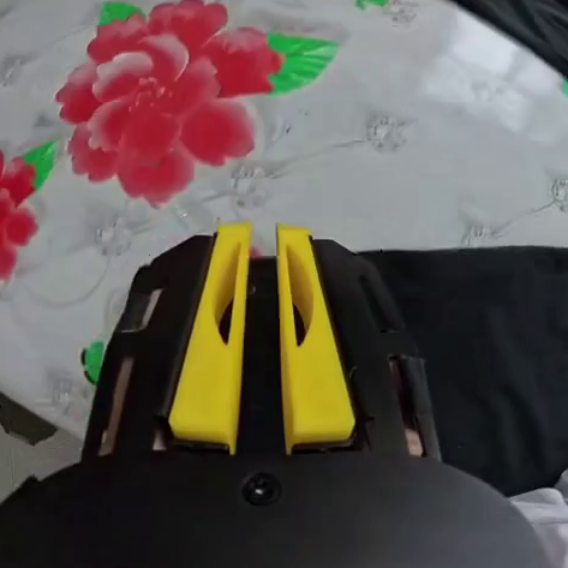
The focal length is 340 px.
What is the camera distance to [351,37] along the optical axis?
25.9 centimetres

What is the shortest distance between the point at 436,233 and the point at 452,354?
0.102 metres

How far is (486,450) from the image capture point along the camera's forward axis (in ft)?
0.858

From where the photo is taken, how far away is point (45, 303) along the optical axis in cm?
25.7

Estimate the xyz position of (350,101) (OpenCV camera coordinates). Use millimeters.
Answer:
(59, -155, 260)

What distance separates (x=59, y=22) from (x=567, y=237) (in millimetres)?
598

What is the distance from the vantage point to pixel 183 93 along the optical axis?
0.841ft

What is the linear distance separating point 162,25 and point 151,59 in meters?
0.043

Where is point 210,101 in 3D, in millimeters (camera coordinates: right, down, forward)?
(-63, -155, 257)

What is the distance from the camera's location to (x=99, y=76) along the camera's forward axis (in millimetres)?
255

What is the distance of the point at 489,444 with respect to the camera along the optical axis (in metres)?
0.262

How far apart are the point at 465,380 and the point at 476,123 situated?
0.758ft

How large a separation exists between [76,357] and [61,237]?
106 mm

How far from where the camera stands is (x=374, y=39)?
25.9 centimetres

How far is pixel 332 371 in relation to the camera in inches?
3.03

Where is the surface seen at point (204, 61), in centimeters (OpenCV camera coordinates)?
(-7.2, -19.8, 25.5)

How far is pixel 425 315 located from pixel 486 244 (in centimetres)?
8.7

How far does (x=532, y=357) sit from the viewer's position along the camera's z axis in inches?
10.41
